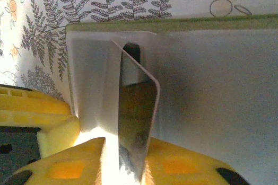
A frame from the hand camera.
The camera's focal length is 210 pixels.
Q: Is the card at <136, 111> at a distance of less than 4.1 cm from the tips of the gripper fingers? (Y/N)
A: Y
